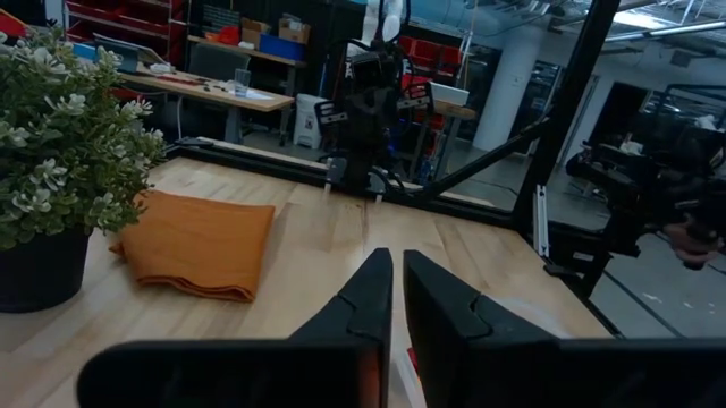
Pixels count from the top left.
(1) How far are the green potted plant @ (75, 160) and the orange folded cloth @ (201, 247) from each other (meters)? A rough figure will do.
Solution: 0.20m
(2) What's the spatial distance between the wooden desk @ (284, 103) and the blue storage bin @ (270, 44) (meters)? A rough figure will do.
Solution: 2.83m
